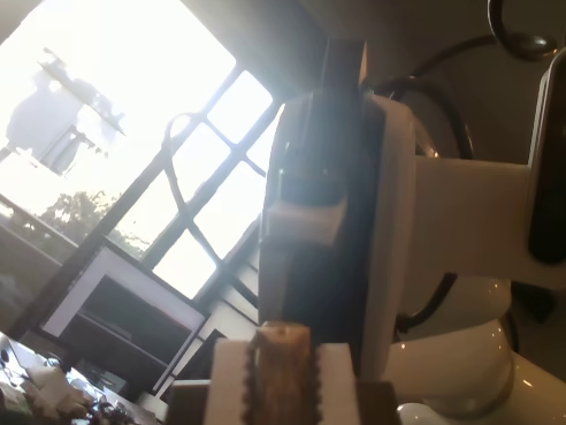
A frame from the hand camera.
Input: Estimate how far from the lens point (x=67, y=115) is. I need it in m.
Output: 2.76
Input: Estimate how far from the lens point (x=40, y=285) is. I need it in m.
Output: 2.64
Input: Estimate how far from the lens point (x=247, y=129) is. I need it in m.
Output: 3.07
Input: Estimate how far from the lens point (x=161, y=309) is. I need it in m.
Output: 2.31
Input: Estimate how far from the lens point (x=88, y=13) is. I need it in m.
Output: 2.73
Input: Estimate how far from the lens point (x=52, y=50) is. I need it in m.
Output: 2.70
